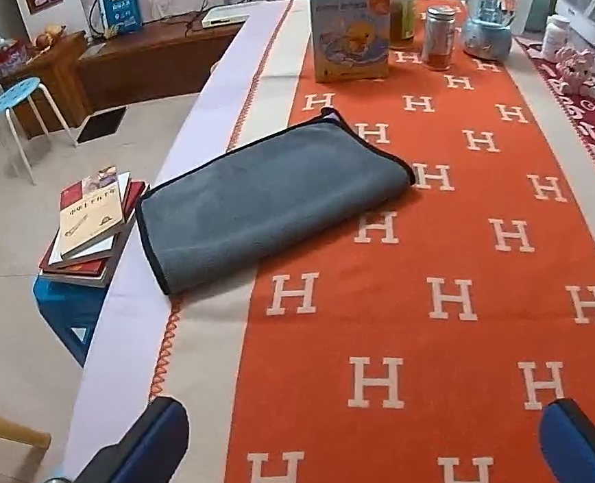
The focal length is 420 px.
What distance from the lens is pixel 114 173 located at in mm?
882

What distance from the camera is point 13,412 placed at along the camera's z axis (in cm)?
114.4

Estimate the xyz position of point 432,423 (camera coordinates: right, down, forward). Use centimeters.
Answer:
(10.6, 14.6, 30.4)

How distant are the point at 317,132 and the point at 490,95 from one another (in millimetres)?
307

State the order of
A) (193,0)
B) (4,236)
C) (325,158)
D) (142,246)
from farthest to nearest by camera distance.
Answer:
(193,0) → (4,236) → (325,158) → (142,246)

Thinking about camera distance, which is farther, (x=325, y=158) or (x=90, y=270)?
(x=90, y=270)

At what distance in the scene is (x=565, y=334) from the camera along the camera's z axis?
1.093ft

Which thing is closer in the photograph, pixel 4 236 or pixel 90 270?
pixel 90 270

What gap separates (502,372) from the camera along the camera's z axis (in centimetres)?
32.1

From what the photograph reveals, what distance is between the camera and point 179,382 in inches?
14.02

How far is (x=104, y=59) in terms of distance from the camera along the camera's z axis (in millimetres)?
2101

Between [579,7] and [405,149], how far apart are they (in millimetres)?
596

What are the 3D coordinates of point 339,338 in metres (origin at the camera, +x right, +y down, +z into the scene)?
(0.037, 0.086, 0.366)

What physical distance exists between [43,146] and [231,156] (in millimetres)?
2276

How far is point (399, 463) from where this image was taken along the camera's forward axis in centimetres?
28.6

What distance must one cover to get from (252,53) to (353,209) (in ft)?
1.677

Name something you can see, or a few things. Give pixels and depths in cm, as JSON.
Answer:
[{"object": "grey towel", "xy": [270, 206], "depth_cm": 46.5}]

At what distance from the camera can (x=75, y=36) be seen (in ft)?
6.872
